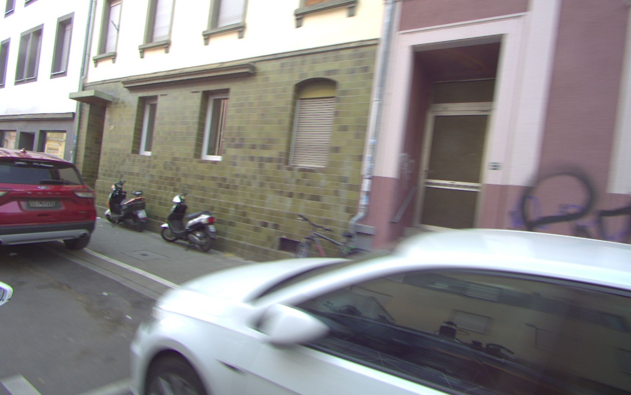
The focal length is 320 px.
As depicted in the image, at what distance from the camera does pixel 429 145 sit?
6.26 meters

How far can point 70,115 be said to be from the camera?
1085 cm

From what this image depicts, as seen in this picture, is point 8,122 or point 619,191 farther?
point 8,122

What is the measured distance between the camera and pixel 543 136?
13.8ft

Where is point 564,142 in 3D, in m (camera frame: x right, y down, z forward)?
(3.13, -0.78, 4.10)

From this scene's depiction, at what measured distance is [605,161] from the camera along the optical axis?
3.88 metres

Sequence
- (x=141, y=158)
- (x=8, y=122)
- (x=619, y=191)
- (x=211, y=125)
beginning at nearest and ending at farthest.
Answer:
1. (x=619, y=191)
2. (x=211, y=125)
3. (x=141, y=158)
4. (x=8, y=122)

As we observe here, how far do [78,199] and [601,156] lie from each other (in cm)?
747

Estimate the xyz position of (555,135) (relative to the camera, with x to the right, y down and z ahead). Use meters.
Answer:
(3.05, -0.87, 4.15)

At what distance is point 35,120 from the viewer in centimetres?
1244

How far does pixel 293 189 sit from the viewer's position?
244 inches

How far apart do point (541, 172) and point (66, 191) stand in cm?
689

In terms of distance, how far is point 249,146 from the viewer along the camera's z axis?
22.5 feet

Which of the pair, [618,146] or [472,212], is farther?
[472,212]

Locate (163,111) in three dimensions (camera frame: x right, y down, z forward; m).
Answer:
(-4.01, -2.39, 8.49)

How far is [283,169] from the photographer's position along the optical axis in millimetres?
6360

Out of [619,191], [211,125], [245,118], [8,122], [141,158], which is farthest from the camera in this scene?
[8,122]

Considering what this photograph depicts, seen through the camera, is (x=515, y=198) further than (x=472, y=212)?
No

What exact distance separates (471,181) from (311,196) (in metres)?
2.89

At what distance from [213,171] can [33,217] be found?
3.30m

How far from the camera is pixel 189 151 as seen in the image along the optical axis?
7846 millimetres

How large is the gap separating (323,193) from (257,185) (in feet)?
5.16

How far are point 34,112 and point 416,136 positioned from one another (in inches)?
591
